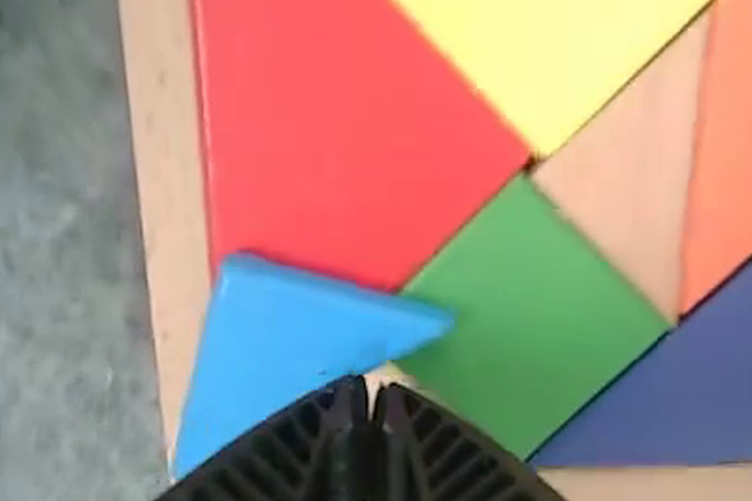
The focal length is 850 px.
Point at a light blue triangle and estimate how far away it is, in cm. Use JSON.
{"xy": [274, 353], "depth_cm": 13.8}
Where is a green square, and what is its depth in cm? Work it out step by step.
Location: (532, 307)
Endpoints: (443, 249), (588, 399)
Apparent size = √((588 - 443)² + (399 - 249)²) = 209 px
True size ≈ 3.6 cm
Depth = focal length × true size / apparent size = 850 × 3.6 / 209 = 14.6 cm
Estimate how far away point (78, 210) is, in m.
0.142
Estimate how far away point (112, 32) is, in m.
0.134
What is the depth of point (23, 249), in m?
0.144
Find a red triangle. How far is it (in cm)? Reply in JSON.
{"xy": [325, 119], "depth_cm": 13.0}
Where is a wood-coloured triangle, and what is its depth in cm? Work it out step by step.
Location: (624, 176)
Endpoints: (555, 153), (690, 167)
Apparent size = √((690 - 555)² + (167 - 153)²) = 136 px
True size ≈ 2.2 cm
Depth = focal length × true size / apparent size = 850 × 2.2 / 136 = 13.8 cm
